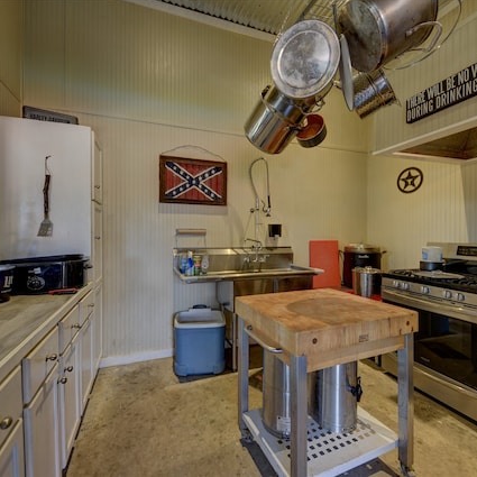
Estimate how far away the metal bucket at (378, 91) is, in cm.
141.7
